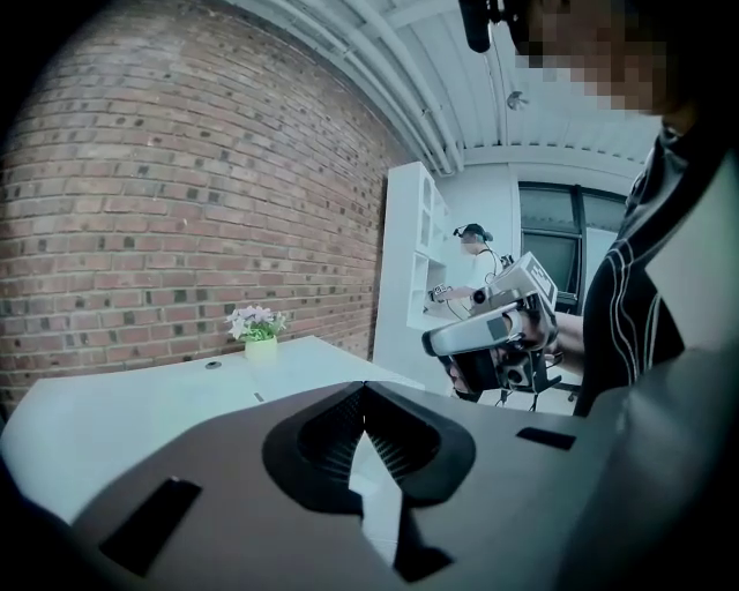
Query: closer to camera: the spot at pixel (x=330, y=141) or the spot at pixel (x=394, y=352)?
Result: The spot at pixel (x=330, y=141).
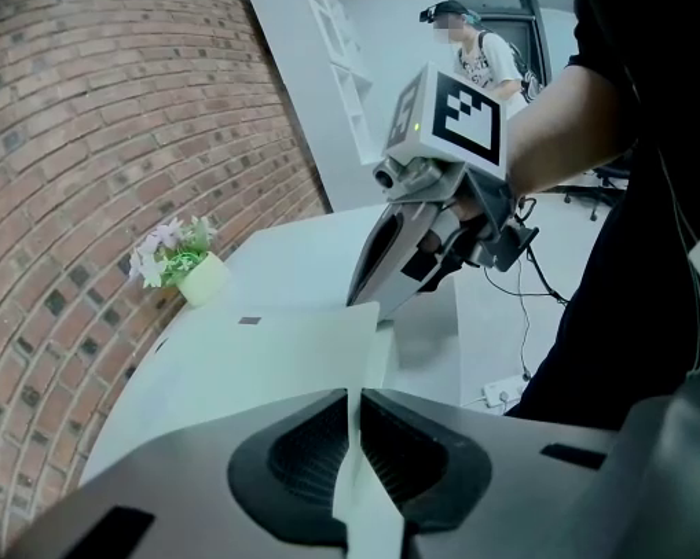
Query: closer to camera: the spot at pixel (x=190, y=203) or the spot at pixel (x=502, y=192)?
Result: The spot at pixel (x=502, y=192).
